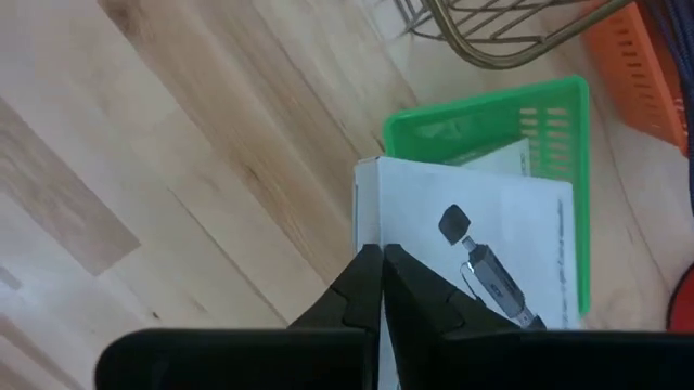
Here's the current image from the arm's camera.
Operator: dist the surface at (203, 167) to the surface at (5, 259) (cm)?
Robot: They're about 15.9 cm apart.
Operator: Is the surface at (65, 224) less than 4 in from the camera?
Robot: nope
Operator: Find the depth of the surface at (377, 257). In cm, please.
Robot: Its depth is about 9.5 cm.
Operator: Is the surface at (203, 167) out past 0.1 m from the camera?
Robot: yep
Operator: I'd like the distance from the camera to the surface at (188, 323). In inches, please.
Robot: Roughly 10.8 in.
